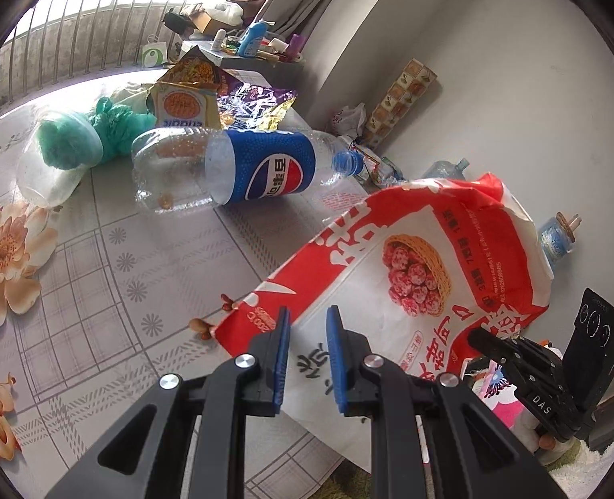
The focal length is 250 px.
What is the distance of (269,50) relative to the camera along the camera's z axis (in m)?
0.90

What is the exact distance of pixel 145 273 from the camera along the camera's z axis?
0.15 m

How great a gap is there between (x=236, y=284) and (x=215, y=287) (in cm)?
1.7

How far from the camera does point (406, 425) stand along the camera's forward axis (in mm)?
49

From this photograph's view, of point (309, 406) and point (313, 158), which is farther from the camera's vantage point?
point (313, 158)

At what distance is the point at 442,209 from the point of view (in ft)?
0.48

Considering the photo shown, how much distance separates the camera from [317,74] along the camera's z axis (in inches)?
45.44

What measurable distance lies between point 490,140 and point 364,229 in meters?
1.67

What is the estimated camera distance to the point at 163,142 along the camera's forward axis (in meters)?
0.15

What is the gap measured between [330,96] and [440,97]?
0.77m

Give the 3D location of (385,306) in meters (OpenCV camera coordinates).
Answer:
(0.053, 0.038, 0.156)

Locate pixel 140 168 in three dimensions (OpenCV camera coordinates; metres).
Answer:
(-0.123, -0.061, 0.145)

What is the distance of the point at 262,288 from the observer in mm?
142

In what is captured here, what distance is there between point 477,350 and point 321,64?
4.856 ft

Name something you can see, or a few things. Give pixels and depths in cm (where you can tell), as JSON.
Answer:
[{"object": "empty soda bottle", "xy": [244, 167], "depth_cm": 17.6}, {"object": "clear cup", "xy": [52, 163]}, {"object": "green plastic bag", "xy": [104, 126]}]

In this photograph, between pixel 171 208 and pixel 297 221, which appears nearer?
pixel 171 208

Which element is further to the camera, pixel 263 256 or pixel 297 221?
pixel 297 221

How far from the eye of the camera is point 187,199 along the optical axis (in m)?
0.18
